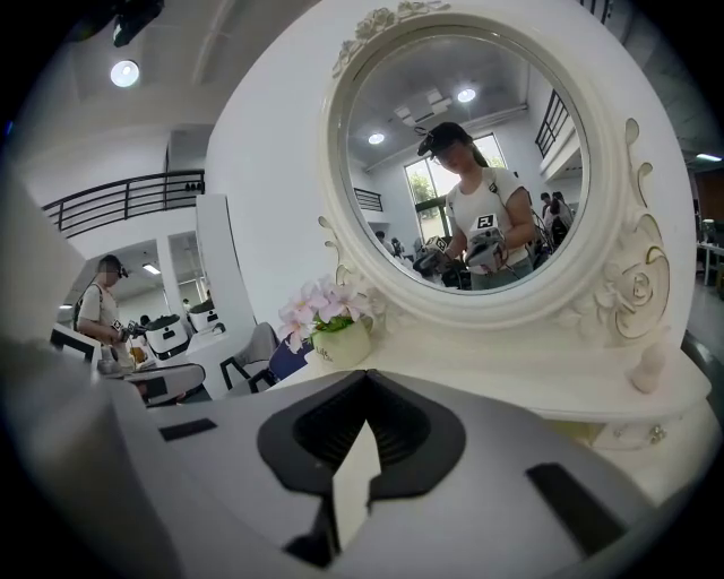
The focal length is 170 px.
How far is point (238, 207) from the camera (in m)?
0.894
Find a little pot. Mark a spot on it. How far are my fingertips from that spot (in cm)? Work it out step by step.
Where the fingertips would meet: pixel (355, 369), depth ≈ 10.7 cm
Little pot: pixel (341, 345), depth ≈ 30.5 cm
Forward = object depth - fingertip depth = 30.5 - 10.7 = 19.8 cm
Right of the fingertips ≈ -3.9 cm
Down from the fingertips ≈ 5.1 cm
Total distance = √(forward² + right² + down²) = √(19.8² + (-3.9)² + 5.1²) = 20.8 cm
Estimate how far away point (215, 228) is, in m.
1.058
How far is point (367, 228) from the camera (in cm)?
35.7
